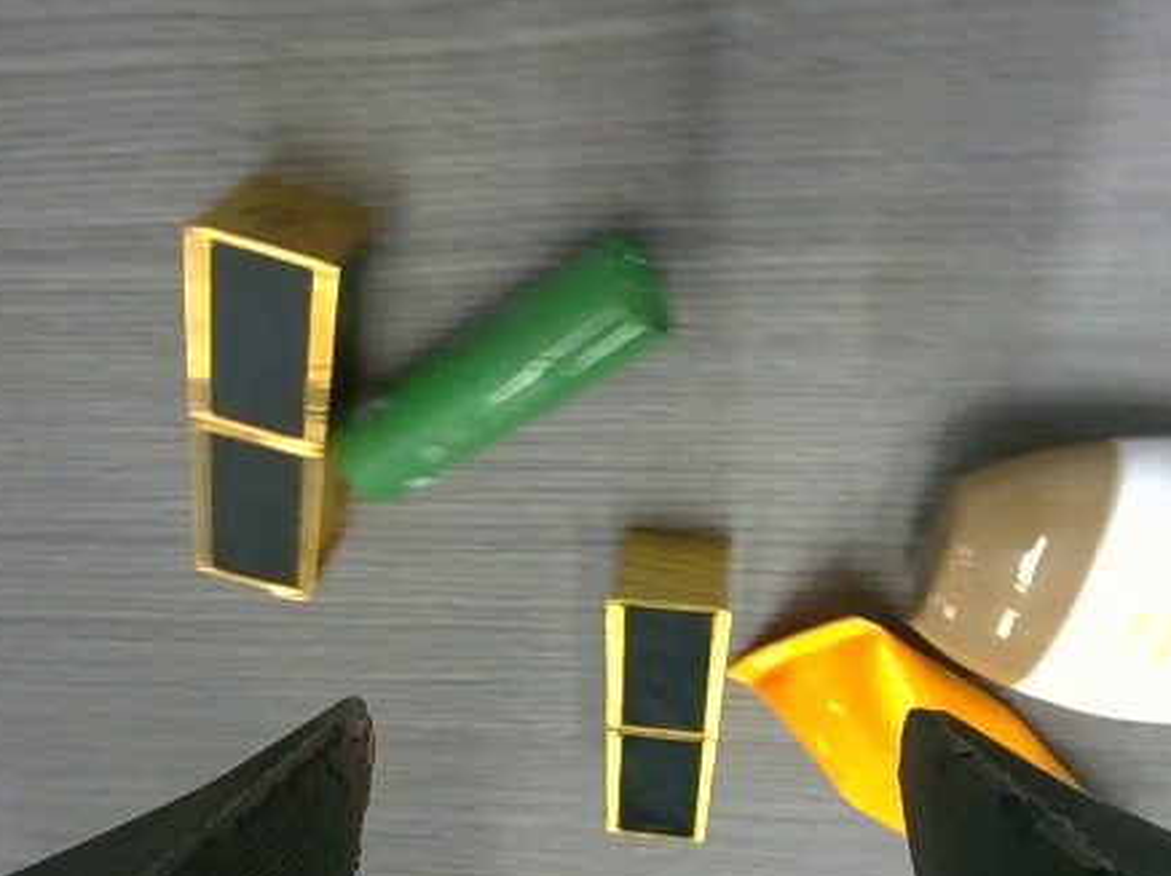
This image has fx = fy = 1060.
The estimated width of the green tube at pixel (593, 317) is 18 millimetres.
